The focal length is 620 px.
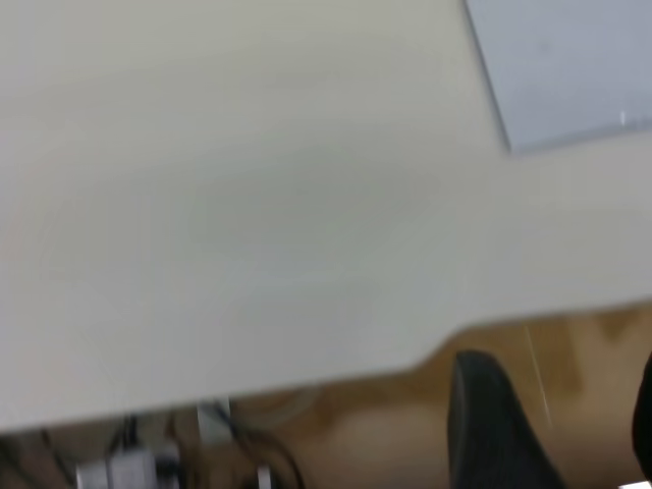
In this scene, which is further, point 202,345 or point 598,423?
point 598,423

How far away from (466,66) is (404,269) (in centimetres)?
17.9

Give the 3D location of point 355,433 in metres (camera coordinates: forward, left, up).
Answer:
(1.268, -0.045, -0.368)

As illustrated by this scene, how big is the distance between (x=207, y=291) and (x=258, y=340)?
5.3cm

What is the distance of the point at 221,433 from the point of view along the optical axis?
1.265 metres

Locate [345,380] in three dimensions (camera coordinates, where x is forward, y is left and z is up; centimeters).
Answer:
(44.5, -0.9, -9.2)

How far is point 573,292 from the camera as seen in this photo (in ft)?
1.515

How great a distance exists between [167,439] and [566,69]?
40.84 inches

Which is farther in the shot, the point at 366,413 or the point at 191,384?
the point at 366,413

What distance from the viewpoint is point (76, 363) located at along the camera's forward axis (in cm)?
44.8

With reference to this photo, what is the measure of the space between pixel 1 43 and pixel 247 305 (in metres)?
0.303

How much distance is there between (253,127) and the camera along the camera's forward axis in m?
0.499

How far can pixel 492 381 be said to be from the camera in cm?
10.8

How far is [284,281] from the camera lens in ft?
1.526

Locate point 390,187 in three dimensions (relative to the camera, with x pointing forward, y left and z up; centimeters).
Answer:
(48.5, -4.5, 5.0)

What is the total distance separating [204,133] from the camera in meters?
0.497

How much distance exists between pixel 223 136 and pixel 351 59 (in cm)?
12.3

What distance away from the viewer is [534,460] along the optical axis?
0.085 meters

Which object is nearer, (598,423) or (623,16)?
(623,16)

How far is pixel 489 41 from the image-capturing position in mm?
515

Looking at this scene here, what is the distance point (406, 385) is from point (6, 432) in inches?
37.39
